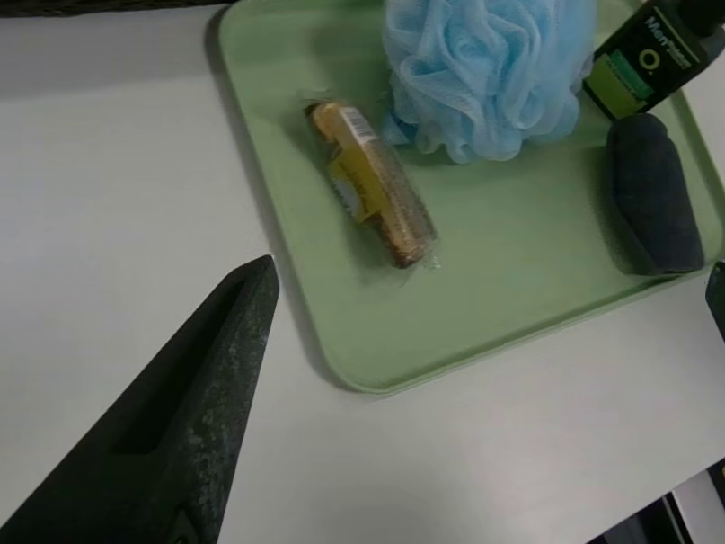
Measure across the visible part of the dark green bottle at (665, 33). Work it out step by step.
True span ≈ 6.2 cm
Edge pixels: (640, 7), (702, 70)
Apparent span = sqrt((702 - 640)^2 + (70 - 7)^2) = 88 px
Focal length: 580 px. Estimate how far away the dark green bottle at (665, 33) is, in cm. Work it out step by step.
Distance = focal length * true span / apparent span = 580 * 6.2 / 88 = 40.9 cm
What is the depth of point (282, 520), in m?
0.317
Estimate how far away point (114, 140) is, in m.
0.330
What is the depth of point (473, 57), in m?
0.334
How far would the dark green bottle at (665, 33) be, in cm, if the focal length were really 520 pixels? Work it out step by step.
Distance = focal length * true span / apparent span = 520 * 6.2 / 88 = 36.6 cm
